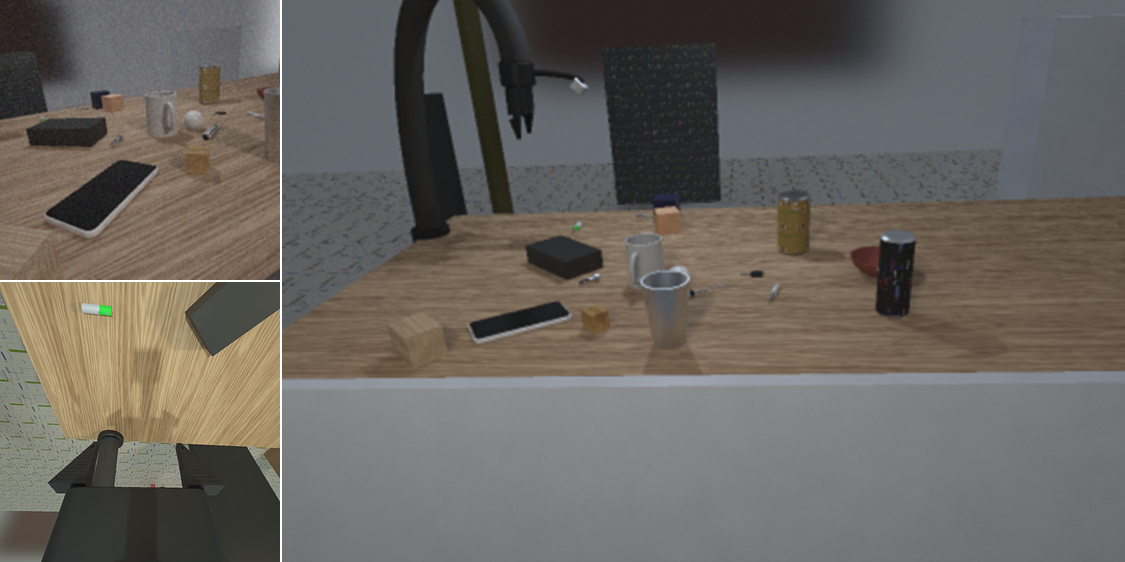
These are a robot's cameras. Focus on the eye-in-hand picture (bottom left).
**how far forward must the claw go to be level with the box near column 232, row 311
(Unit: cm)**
20.0 centimetres

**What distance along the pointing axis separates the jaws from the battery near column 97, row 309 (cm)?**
22.4 centimetres

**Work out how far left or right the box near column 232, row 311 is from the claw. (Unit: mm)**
right by 148 millimetres

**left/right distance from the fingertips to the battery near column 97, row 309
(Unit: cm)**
left by 7.2 centimetres

